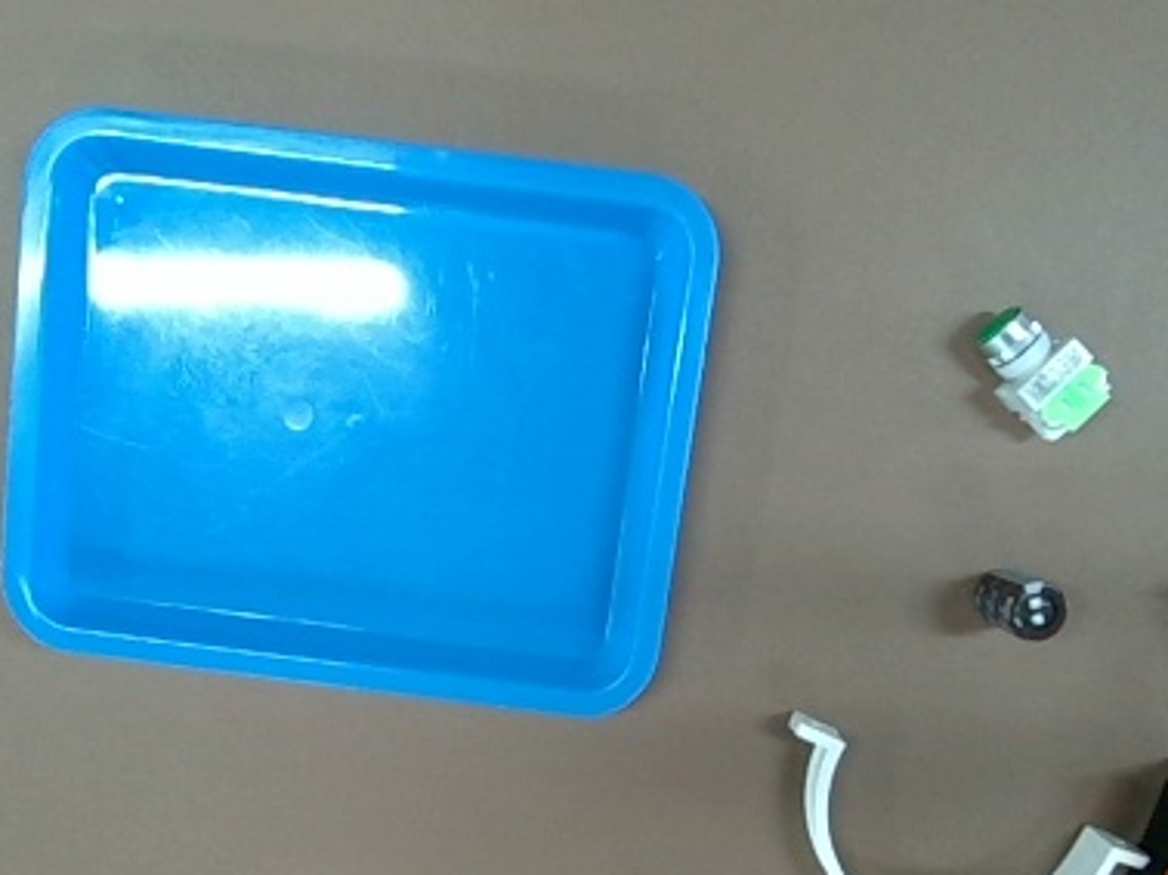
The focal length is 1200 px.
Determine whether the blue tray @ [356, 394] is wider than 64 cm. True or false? false
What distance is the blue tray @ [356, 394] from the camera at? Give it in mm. Close to 606 mm.
